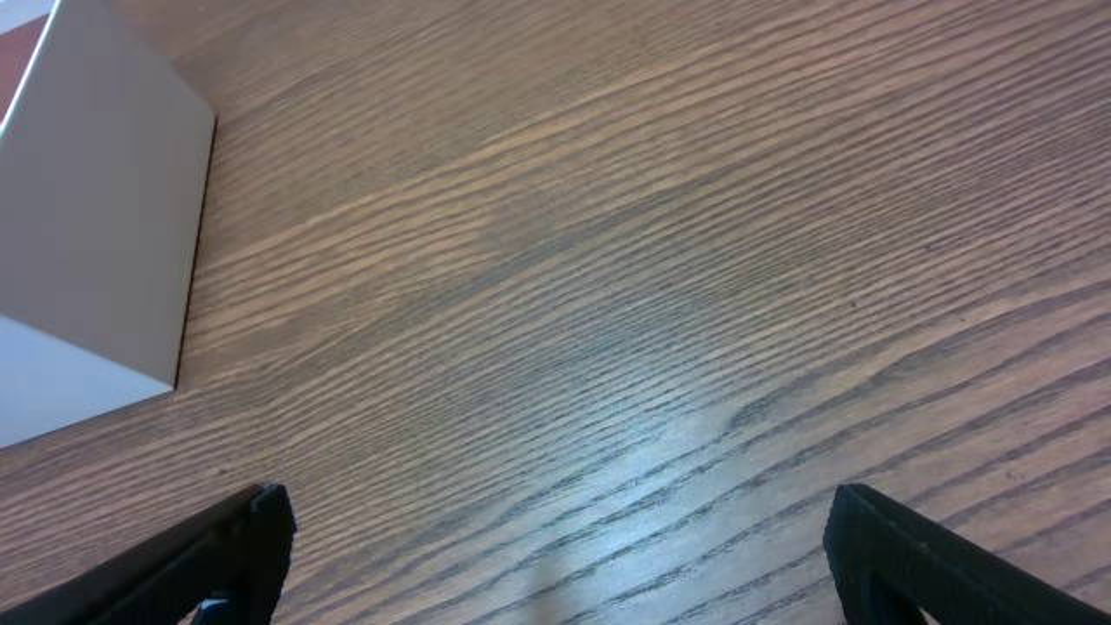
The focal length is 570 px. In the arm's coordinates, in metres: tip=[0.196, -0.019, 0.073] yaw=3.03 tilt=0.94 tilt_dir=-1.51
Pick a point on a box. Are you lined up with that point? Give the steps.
Box: pixel (106, 127)
Spot straight below the gripper: (617, 559)
Gap right in the image ≈ -0.214 m
Gap up in the image ≈ 0.176 m
Image right, in the arm's axes = (cos(yaw), sin(yaw)) = (cos(3.03), sin(3.03)) = (-0.994, 0.111)
Image up, in the arm's axes = (-sin(yaw), cos(yaw)) = (-0.111, -0.994)
Move = gap right × image right + gap up × image up = -0.214 × (-0.994, 0.111) + 0.176 × (-0.111, -0.994) = (0.193, -0.199) m
Goal = tip + move = (0.196, -0.019) + (0.193, -0.199) = (0.389, -0.218) m
Distance to move = √(0.193² + (-0.199)²) = 0.277 m
Lined up (within 0.02 m)? 0.277 ≥ 0.02, so no
